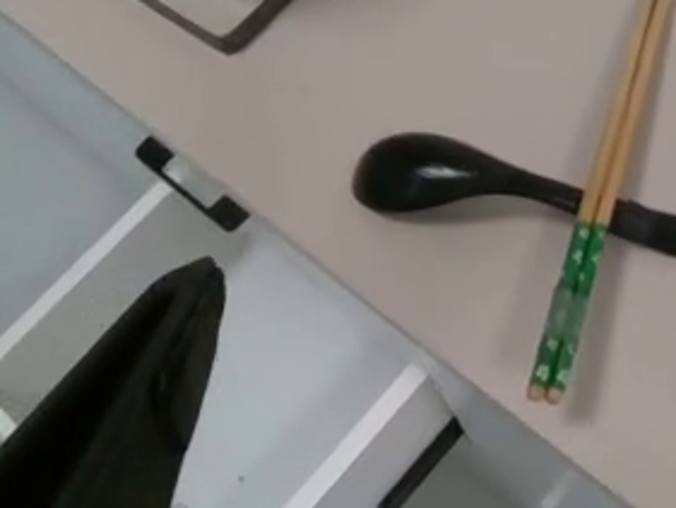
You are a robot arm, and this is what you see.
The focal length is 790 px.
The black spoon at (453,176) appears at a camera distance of 323 mm.
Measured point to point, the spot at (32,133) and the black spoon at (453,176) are 1344 mm apart.
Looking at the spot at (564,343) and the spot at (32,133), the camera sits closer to the spot at (564,343).
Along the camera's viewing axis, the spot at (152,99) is 422 mm out.
